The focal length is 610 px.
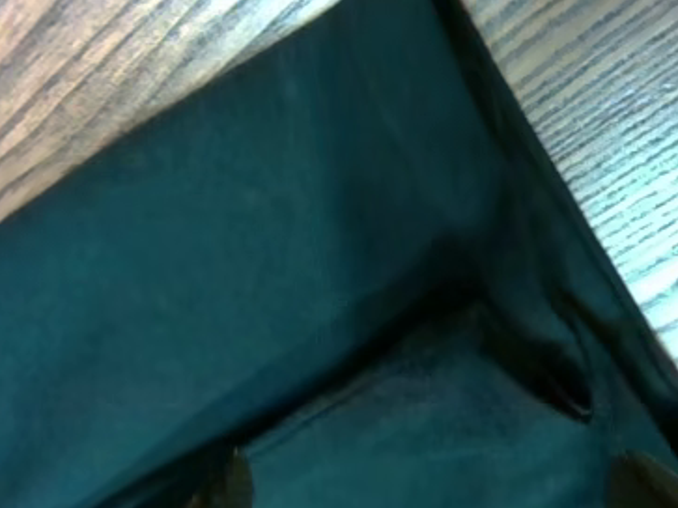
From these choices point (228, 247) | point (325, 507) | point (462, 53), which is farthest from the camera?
point (325, 507)

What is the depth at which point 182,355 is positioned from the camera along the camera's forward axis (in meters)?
0.192

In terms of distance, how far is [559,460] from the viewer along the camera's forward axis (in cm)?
18.1

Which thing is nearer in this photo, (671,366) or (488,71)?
(488,71)

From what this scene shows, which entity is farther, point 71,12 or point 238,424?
point 238,424

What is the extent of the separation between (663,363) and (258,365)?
118 mm

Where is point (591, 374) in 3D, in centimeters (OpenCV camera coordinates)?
(7.0, 3.4, 16.0)

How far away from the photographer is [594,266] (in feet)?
0.474

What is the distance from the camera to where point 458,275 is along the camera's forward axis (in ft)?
0.503

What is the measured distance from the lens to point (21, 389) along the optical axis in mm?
212

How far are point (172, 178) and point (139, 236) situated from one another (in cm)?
2.3

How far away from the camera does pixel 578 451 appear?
0.177m

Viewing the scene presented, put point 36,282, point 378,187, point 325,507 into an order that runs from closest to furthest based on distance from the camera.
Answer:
point 378,187 < point 36,282 < point 325,507

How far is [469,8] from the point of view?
0.120 meters

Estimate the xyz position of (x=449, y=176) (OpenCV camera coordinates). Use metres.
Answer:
(0.026, -0.018, 0.139)

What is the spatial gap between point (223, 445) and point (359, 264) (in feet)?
0.299

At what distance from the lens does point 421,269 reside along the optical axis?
0.509 feet

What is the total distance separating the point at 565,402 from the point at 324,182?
0.093 metres

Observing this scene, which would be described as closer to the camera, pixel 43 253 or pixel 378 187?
pixel 378 187

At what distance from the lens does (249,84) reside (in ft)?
0.455

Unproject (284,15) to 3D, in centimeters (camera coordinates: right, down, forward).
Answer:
(-1.1, -5.0, 12.9)

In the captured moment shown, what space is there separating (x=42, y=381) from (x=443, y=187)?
0.148 metres

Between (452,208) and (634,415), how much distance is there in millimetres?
85
